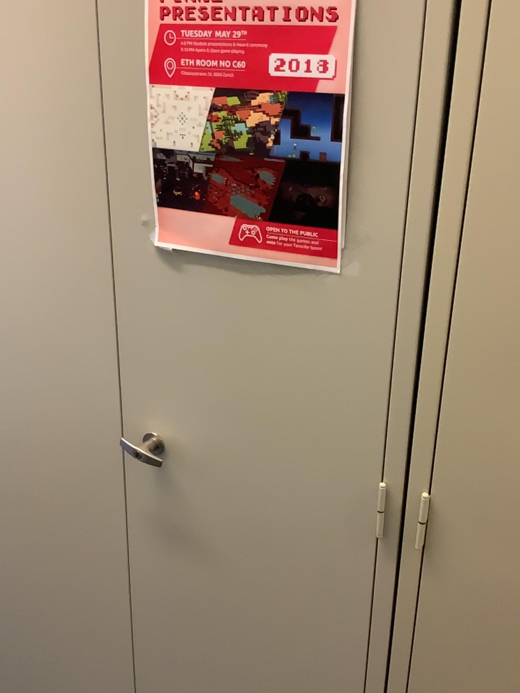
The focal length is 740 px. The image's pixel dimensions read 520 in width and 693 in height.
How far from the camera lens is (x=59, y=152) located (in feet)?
3.80

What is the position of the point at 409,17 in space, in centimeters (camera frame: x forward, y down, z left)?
(85, -38, -17)

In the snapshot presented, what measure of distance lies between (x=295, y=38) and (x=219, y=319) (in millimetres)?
408

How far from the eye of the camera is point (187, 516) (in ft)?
4.18

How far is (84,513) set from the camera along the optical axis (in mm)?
1402

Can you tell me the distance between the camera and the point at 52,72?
1.11 metres

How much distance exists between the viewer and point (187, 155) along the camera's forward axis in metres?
1.04

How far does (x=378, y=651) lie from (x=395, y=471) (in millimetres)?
327

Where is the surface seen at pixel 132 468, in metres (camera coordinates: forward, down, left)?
(1.30, 0.21, 0.22)

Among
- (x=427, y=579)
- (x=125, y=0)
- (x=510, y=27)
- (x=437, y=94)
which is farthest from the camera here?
(x=427, y=579)

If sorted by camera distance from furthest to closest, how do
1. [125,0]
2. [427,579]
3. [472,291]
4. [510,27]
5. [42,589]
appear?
[42,589]
[427,579]
[125,0]
[472,291]
[510,27]

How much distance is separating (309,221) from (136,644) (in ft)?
3.04

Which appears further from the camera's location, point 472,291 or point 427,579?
point 427,579

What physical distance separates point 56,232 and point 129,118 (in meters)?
0.24

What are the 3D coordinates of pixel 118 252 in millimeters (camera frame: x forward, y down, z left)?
(1162, -146, 220)

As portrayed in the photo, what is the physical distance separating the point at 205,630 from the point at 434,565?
0.49 meters

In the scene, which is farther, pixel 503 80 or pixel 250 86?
pixel 250 86

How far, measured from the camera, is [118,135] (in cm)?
109

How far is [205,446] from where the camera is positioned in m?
1.20

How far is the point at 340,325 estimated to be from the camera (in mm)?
1021

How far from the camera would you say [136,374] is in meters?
1.23

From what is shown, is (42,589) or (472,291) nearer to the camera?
(472,291)

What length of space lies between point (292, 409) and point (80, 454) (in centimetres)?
46
